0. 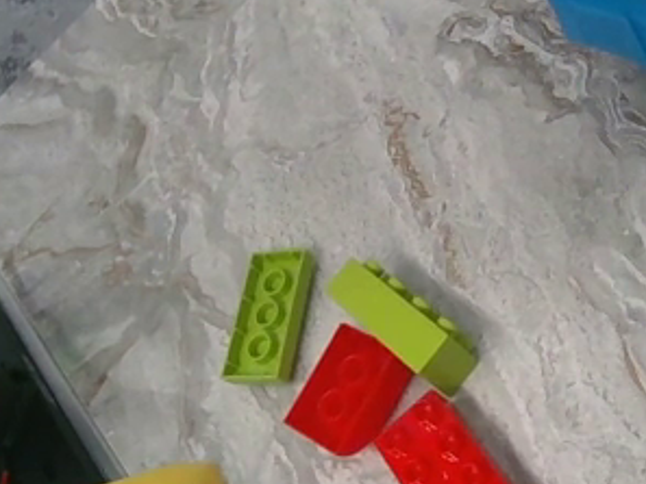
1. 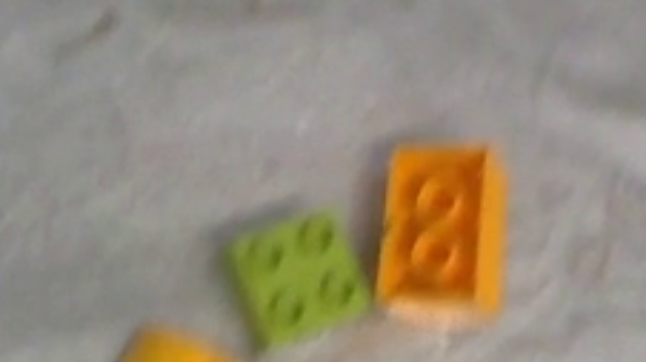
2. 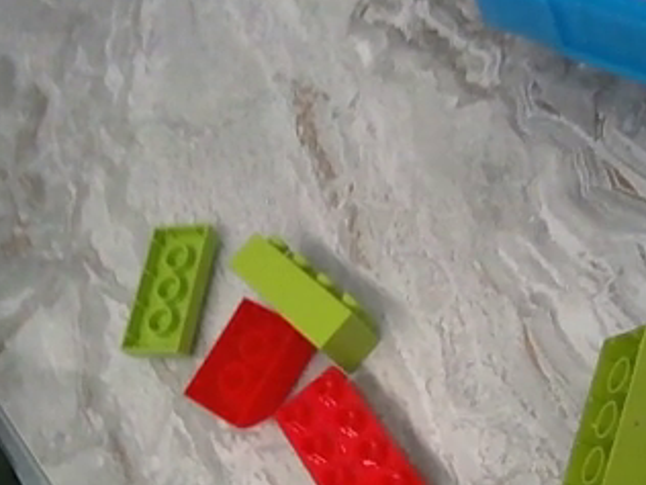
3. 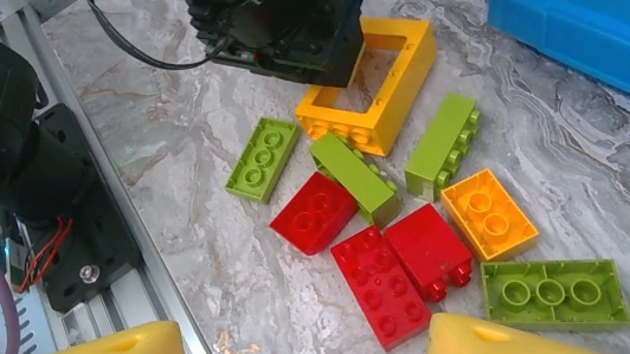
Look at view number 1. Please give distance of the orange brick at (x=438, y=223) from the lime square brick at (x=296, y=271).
45 mm

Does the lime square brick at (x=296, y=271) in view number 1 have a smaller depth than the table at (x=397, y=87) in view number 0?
yes

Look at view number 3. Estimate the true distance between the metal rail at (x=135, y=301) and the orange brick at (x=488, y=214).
237 mm

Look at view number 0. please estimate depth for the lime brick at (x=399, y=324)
338 mm

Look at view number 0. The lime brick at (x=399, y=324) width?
24 mm

